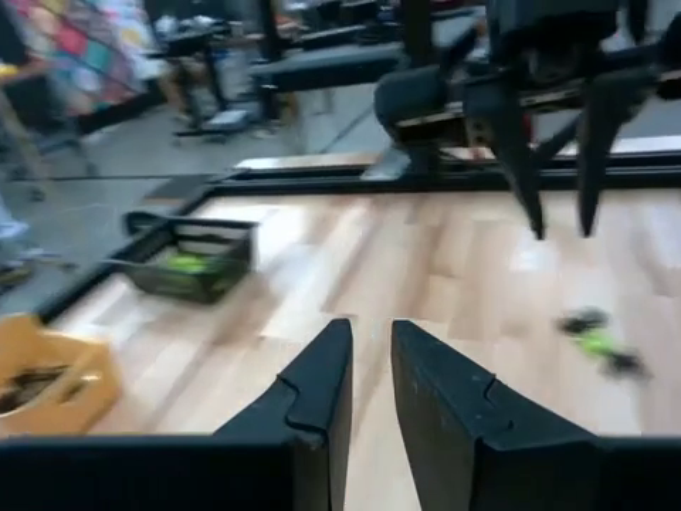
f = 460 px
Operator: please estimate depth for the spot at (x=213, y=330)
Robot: 46.4 centimetres.
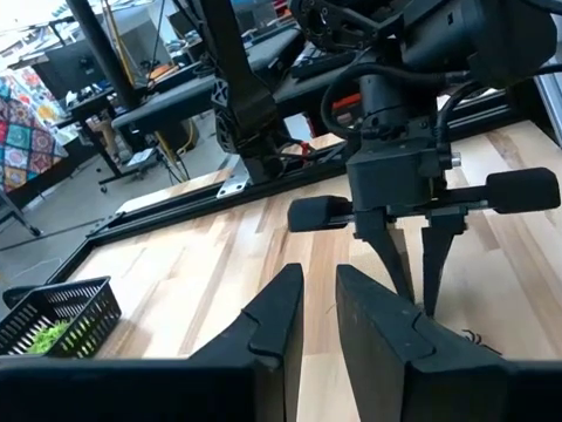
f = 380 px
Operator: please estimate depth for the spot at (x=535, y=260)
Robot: 29.0 centimetres.
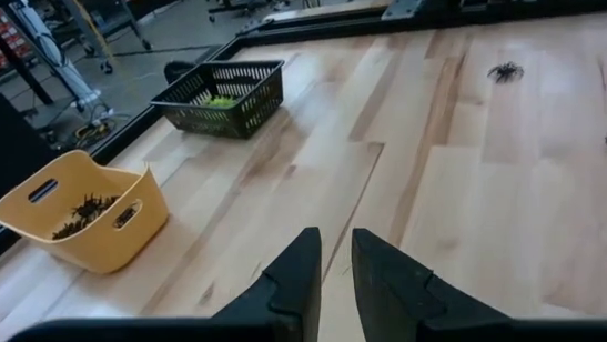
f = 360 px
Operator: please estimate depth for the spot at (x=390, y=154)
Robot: 34.1 centimetres.
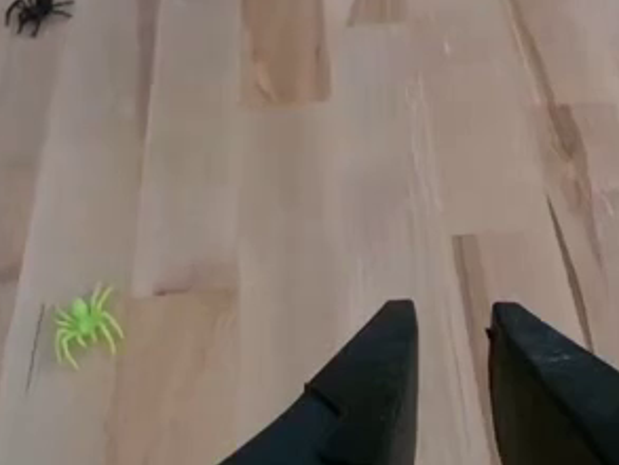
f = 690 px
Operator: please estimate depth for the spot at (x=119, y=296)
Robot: 28.5 centimetres.
